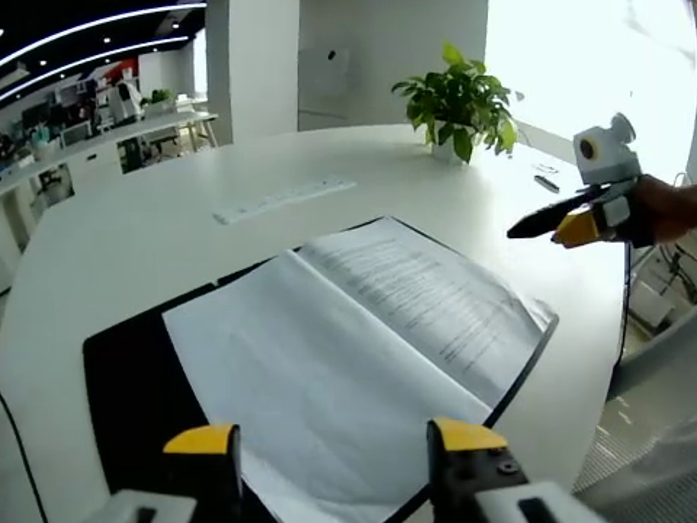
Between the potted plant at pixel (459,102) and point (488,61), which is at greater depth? point (488,61)
